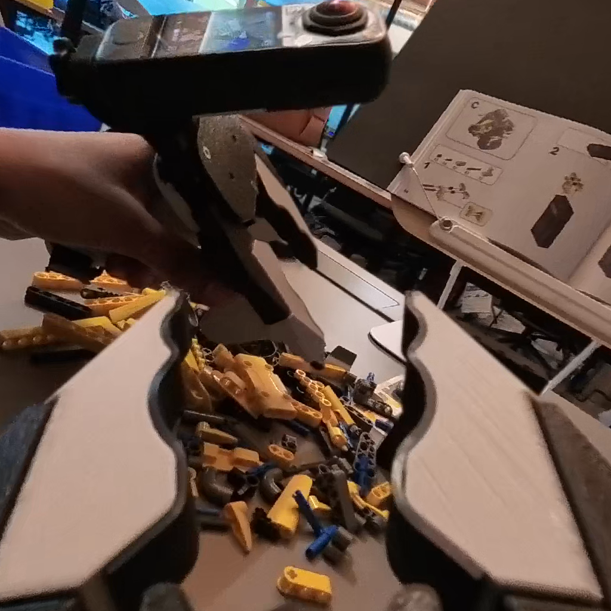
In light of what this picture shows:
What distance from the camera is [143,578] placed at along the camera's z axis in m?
0.063

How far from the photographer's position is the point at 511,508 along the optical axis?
7.0cm

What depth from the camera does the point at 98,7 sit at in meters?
3.620

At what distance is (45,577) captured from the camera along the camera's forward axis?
59mm

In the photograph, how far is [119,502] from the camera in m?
0.070

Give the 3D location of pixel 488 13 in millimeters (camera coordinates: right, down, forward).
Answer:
(183, -289, 511)

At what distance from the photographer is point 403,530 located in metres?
0.070

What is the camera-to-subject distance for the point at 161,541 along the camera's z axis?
0.213 feet

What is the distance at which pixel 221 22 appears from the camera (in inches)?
7.88

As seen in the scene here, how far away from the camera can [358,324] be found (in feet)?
1.793
